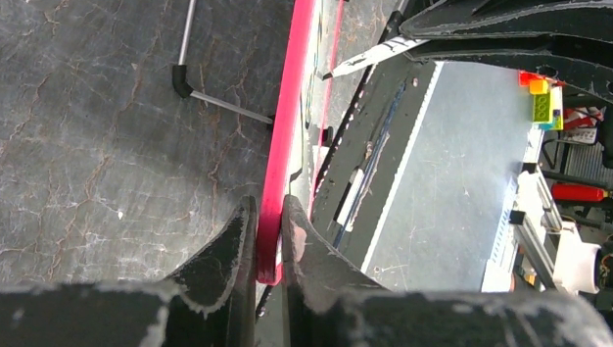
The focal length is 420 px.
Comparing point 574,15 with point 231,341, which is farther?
point 574,15

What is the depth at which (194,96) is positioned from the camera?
0.33m

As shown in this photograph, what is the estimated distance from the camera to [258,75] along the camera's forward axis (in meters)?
0.38

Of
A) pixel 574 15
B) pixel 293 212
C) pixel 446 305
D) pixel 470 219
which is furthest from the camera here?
pixel 470 219

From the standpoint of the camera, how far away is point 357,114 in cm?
48.8

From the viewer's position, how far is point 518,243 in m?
0.90

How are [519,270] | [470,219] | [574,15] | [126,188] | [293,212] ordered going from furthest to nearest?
[519,270] → [470,219] → [126,188] → [574,15] → [293,212]

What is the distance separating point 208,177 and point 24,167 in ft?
0.44

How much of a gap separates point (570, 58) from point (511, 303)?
9.36 inches

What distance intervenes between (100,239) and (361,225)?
11.81 inches

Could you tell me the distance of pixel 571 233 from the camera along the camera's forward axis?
3.389ft

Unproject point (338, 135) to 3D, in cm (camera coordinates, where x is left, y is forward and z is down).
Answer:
(-3.4, 46.5, -4.2)

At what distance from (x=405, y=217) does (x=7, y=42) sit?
0.48 meters

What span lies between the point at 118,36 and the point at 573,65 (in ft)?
0.91

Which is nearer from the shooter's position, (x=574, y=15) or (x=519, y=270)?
(x=574, y=15)

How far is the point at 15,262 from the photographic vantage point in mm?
244

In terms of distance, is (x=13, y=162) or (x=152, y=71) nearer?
(x=13, y=162)

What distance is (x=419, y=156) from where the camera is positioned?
23.30 inches

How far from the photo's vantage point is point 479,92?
733mm

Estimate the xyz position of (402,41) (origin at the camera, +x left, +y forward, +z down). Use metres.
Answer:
(-0.058, 0.259, -0.080)

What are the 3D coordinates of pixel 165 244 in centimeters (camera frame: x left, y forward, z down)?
(10.9, 31.8, 5.4)

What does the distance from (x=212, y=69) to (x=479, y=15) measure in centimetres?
20.0

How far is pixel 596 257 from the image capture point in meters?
1.00
